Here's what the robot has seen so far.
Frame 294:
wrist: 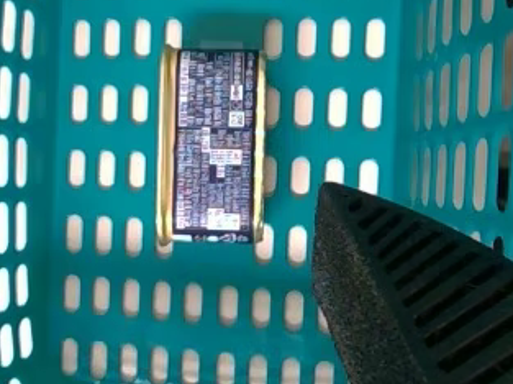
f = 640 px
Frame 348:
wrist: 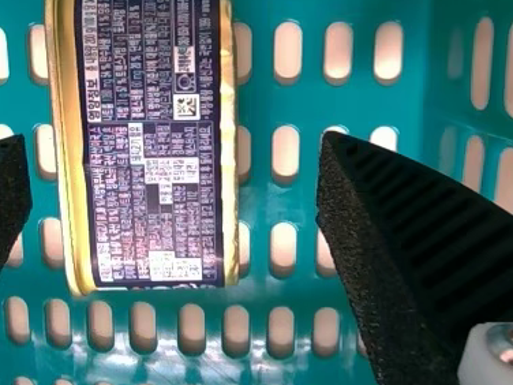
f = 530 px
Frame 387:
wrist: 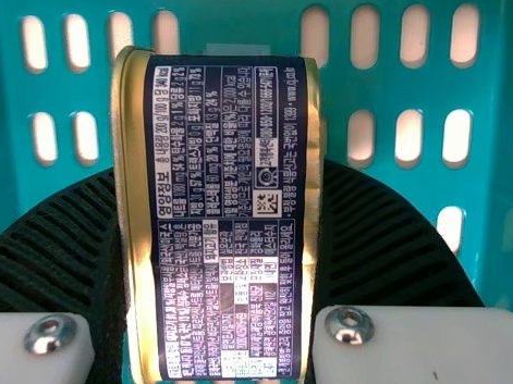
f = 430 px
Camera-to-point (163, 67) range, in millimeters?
98
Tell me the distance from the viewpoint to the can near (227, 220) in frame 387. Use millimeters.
104
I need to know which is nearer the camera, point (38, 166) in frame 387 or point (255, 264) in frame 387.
point (255, 264) in frame 387
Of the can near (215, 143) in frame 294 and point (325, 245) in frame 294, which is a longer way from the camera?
can near (215, 143) in frame 294
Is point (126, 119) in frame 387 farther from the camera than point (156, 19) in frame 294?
nope
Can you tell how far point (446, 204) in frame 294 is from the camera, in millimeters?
285
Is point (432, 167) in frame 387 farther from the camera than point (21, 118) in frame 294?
nope
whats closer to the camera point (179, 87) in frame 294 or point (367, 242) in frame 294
point (367, 242) in frame 294
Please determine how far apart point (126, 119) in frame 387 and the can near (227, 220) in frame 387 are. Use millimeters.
34
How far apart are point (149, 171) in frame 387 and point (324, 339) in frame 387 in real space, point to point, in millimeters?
56
